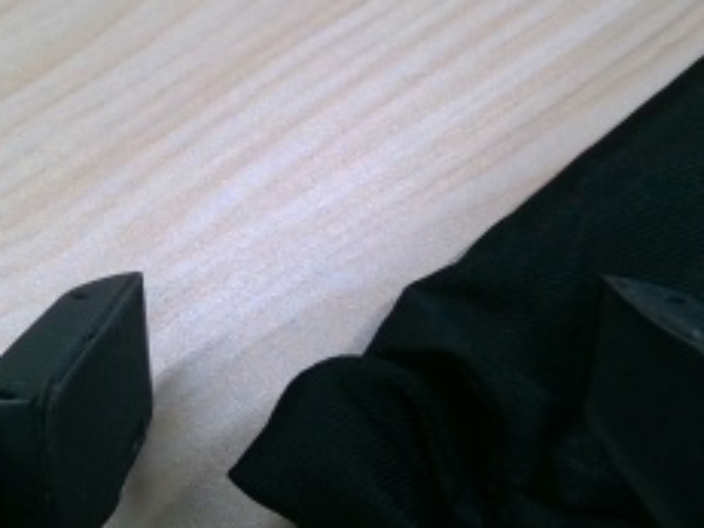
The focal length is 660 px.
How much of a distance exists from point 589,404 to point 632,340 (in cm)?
1.2

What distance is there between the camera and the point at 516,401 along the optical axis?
8.8 cm

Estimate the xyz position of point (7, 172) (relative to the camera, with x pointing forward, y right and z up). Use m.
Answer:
(0.125, -0.067, 0.018)

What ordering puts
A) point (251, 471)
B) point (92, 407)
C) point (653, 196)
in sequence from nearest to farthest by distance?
point (92, 407) → point (251, 471) → point (653, 196)

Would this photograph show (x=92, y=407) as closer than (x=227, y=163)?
Yes

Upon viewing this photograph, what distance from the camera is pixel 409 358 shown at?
91 mm

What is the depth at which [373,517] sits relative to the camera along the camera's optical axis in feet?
0.255

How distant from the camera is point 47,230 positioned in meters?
0.119

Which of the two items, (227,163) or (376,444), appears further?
(227,163)

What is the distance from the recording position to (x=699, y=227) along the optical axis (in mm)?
111

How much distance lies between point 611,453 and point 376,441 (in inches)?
1.17

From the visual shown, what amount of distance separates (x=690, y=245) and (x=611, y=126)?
0.038m

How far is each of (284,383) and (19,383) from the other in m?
0.048

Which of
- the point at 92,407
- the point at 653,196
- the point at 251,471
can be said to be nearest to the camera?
the point at 92,407

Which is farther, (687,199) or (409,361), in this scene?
(687,199)

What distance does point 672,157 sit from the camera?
4.82 inches

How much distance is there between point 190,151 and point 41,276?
37 millimetres

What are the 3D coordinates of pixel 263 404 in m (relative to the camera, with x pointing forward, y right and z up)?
(0.104, -0.014, -0.022)

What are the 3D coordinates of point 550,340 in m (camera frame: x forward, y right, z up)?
(0.099, 0.029, -0.011)

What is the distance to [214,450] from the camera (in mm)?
100

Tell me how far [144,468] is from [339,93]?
0.085 m

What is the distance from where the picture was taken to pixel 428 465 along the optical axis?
0.085 m

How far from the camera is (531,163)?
132 mm
